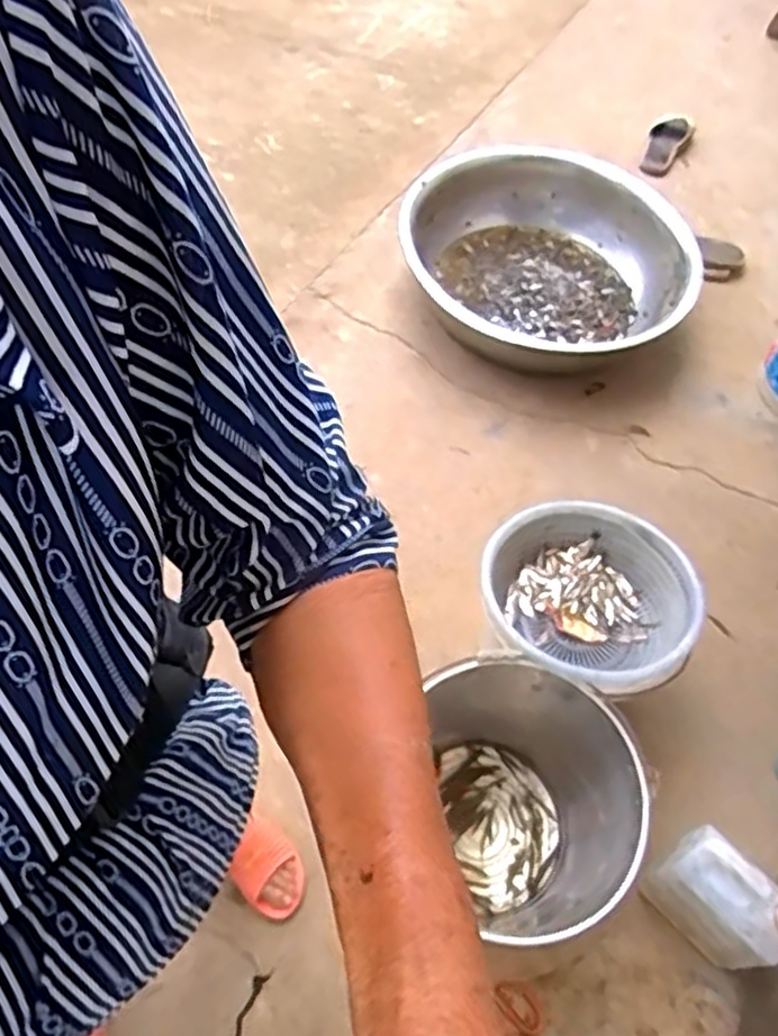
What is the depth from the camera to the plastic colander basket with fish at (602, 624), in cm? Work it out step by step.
Edges: (482, 598), (705, 598)
Actual size across the view ~ 33.0 cm
Apparent size = 705 - 482 = 223 px
Focal length ~ 760 px
Depth = focal length * actual size / apparent size = 760 * 33.0 / 223 = 112.5 cm
